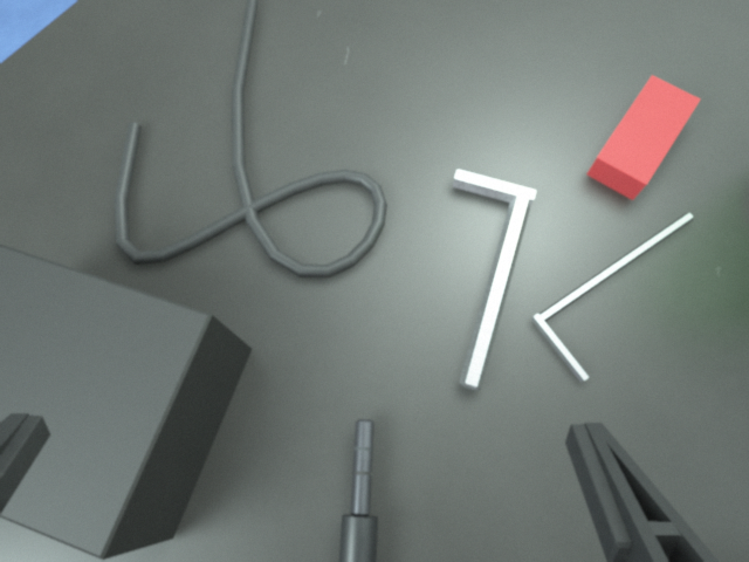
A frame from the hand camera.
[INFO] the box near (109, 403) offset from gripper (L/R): left: 61 mm
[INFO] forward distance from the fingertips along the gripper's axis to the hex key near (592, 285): 105 mm
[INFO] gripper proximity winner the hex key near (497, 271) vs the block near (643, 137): the hex key
